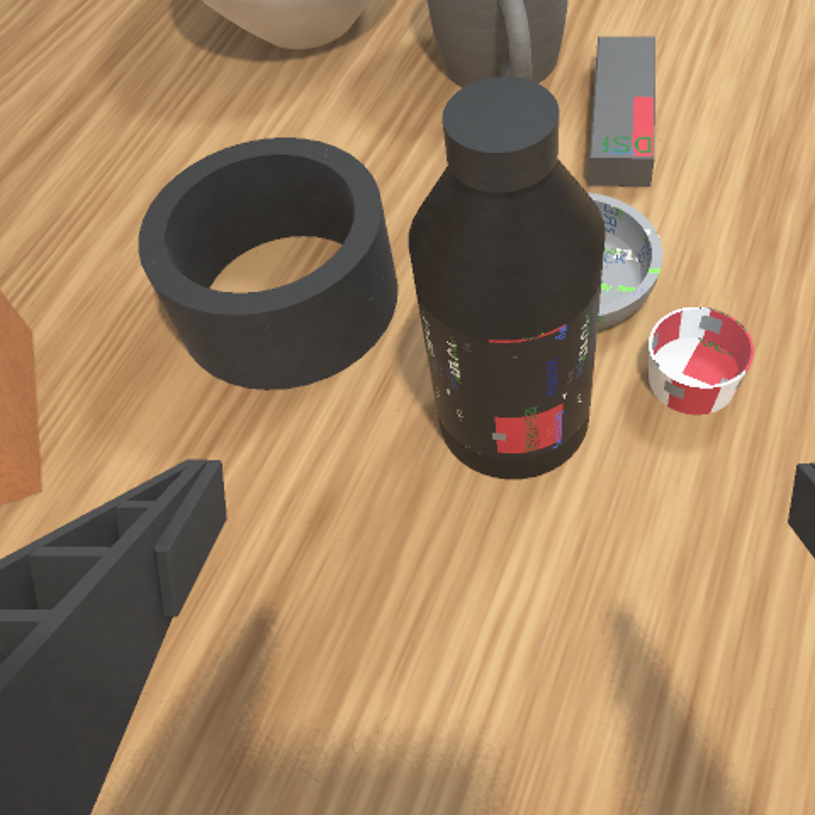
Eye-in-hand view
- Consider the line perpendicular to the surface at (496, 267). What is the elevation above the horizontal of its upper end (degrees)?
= 30
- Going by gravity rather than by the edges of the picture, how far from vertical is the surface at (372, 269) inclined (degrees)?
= 0
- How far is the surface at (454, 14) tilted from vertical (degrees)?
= 2
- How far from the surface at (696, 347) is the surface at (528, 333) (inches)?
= 4.6
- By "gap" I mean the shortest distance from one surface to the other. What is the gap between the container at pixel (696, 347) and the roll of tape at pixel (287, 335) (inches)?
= 4.2
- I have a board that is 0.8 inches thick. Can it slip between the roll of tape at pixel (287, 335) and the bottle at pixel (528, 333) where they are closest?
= yes
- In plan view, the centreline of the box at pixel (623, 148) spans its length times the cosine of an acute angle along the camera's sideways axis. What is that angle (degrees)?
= 81
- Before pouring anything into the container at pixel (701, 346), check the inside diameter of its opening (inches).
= 1.4
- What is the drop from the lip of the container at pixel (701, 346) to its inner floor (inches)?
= 0.6
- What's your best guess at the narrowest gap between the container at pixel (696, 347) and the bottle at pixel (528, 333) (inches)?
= 0.9
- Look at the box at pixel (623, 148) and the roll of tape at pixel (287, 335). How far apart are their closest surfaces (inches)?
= 3.9
